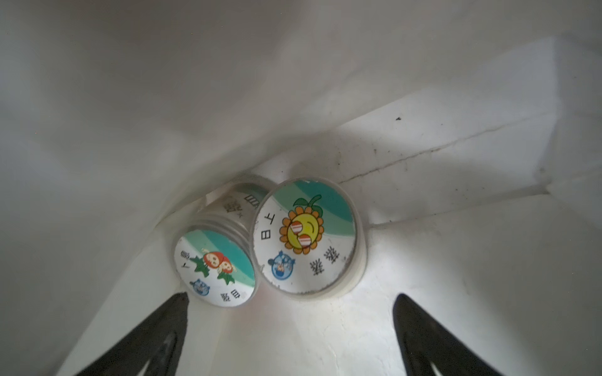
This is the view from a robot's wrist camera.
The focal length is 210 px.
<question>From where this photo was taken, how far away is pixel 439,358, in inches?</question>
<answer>Estimated at 2.6 in.</answer>
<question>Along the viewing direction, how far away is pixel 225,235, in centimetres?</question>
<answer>Depth: 16.6 cm.</answer>
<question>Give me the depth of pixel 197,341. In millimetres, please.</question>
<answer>Roughly 180 mm from the viewpoint.</answer>
